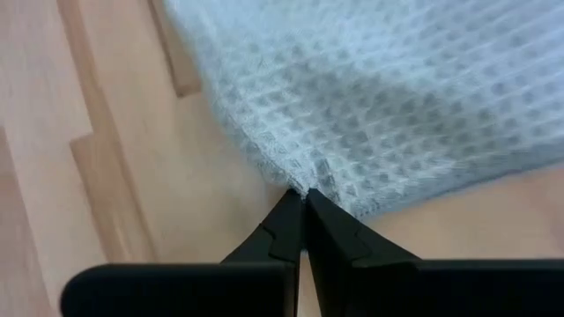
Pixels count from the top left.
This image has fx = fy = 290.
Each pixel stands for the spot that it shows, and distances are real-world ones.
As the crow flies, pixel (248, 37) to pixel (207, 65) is 0.022 m.
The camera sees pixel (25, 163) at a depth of 0.135 m.
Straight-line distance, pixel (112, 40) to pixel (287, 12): 0.084 m.
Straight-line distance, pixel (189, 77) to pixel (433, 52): 0.105 m.
